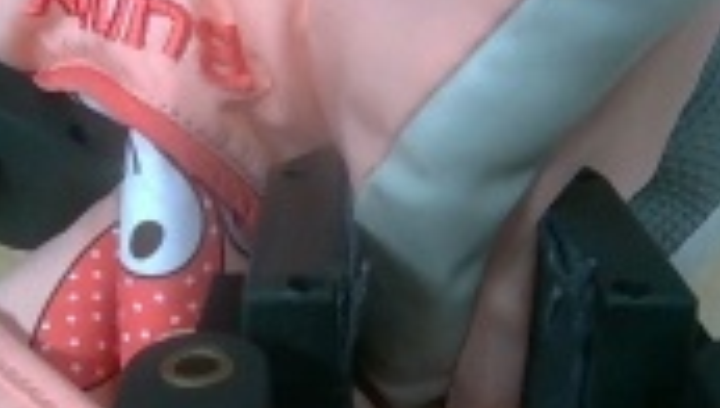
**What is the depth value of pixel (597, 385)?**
0.077 m

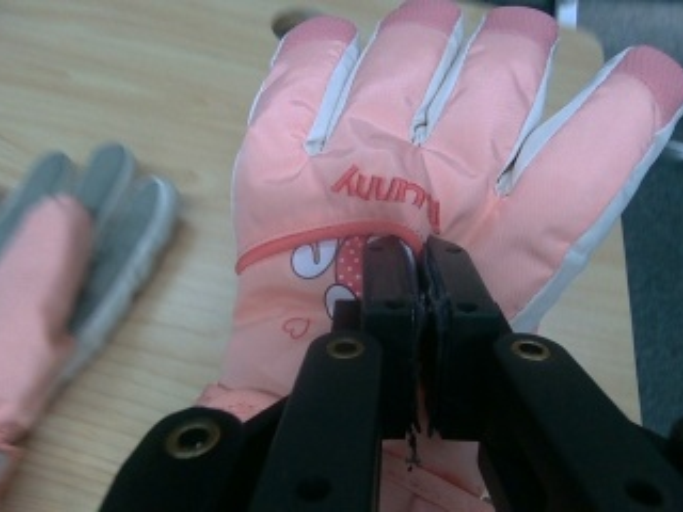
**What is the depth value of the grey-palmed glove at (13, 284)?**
0.197 m

